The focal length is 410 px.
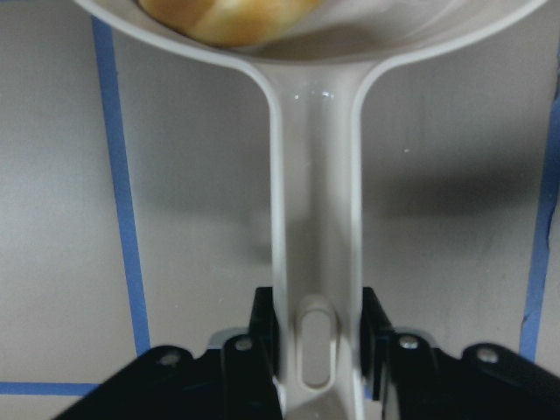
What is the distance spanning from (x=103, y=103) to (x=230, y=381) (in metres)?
0.185

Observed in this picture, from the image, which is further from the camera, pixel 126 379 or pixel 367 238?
pixel 367 238

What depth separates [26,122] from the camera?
22.4 cm

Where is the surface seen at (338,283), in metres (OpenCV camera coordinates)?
(0.018, 0.026, 0.145)

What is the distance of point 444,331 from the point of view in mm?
245

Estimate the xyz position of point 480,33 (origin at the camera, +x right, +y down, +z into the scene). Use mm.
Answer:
(74, -67, 156)

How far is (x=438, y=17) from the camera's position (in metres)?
0.184

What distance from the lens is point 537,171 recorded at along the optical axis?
0.220 metres

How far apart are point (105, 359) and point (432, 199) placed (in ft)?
0.727

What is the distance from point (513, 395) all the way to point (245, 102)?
175 mm

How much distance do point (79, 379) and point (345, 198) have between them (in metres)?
0.226

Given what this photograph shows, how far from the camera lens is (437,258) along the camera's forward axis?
234mm

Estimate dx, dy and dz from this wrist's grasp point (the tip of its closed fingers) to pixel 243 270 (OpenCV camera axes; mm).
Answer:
(-37, -2, 81)

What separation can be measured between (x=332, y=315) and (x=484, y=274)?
0.434 ft

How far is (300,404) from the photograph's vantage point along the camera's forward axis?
0.146 m

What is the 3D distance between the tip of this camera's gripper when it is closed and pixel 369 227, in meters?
0.085

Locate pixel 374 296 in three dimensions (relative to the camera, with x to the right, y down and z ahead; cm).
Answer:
(3.1, 3.1, 14.5)

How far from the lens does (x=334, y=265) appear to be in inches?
5.75

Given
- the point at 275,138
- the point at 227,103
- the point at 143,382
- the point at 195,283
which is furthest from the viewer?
the point at 195,283

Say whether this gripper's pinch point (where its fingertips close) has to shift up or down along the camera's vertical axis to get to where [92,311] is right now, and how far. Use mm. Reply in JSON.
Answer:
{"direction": "down", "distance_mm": 24}

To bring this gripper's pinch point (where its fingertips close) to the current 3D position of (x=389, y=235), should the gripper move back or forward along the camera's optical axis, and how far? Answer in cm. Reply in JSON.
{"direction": "forward", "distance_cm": 7.2}

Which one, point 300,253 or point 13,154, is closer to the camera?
point 300,253

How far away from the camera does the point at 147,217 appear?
0.769 ft

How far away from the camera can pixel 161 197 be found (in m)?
0.231

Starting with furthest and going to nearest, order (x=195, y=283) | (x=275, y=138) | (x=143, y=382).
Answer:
1. (x=195, y=283)
2. (x=275, y=138)
3. (x=143, y=382)

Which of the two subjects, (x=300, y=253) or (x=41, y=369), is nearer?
(x=300, y=253)

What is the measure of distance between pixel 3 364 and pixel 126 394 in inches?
9.25
